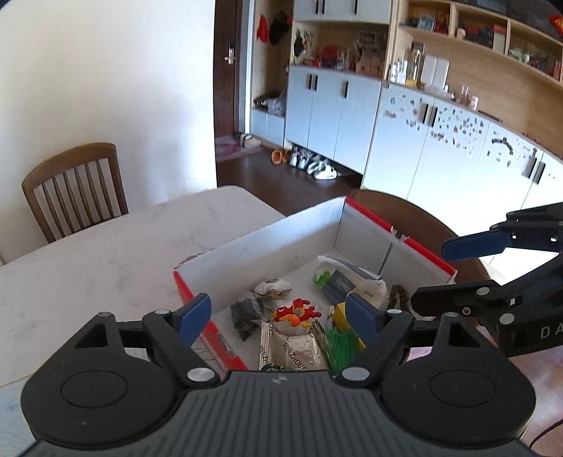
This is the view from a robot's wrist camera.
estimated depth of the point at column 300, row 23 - 187 centimetres
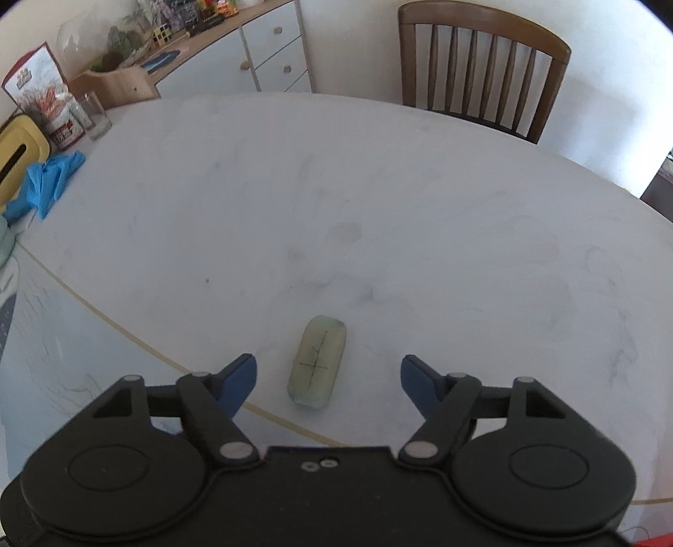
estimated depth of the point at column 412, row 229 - 21 centimetres
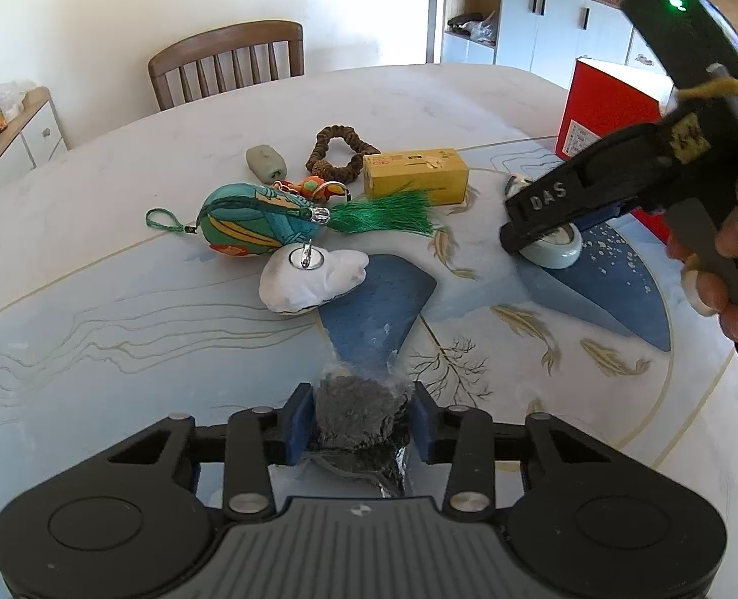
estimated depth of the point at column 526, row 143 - 35 centimetres
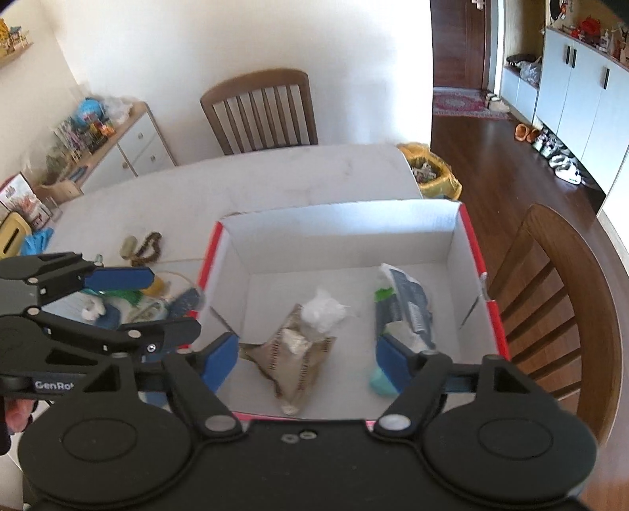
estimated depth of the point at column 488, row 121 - 199 centimetres
